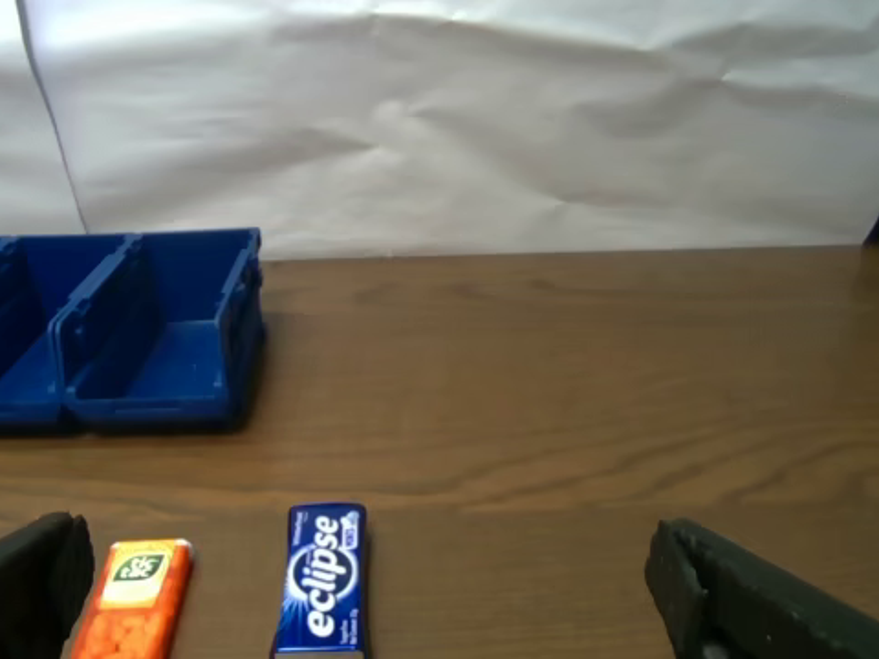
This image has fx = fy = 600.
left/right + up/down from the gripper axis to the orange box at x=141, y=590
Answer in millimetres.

left 106 mm and down 151 mm

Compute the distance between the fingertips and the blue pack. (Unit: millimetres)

181 mm

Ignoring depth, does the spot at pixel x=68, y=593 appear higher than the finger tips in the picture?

no

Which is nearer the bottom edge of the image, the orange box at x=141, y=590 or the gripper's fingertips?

the orange box at x=141, y=590

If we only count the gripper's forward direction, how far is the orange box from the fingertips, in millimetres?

104 mm

